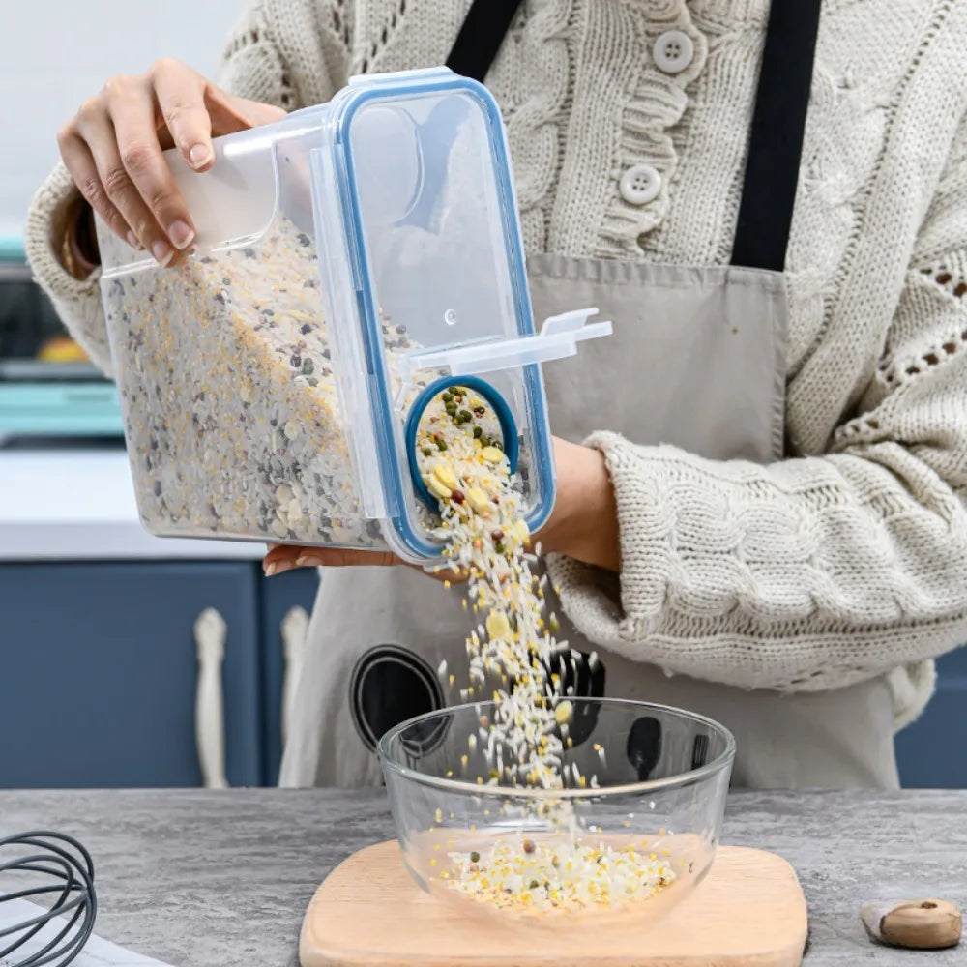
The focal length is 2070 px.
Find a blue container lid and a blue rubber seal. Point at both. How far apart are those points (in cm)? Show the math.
Blue container lid: pixel (432, 271), depth ≈ 100.2 cm
Blue rubber seal: pixel (431, 395), depth ≈ 95.6 cm
Difference across the image ≈ 6.2 cm
Depth difference = 100.2 - 95.6 = 4.6 cm
Distance = √(difference across the image² + depth difference²) = √(6.2² + 4.6²) = 7.7 cm
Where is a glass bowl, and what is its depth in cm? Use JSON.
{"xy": [567, 829], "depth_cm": 99.9}
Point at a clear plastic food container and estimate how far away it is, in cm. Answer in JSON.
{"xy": [331, 320], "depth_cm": 94.3}
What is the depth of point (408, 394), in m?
0.965
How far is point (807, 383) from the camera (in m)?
1.262
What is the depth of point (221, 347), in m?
1.016
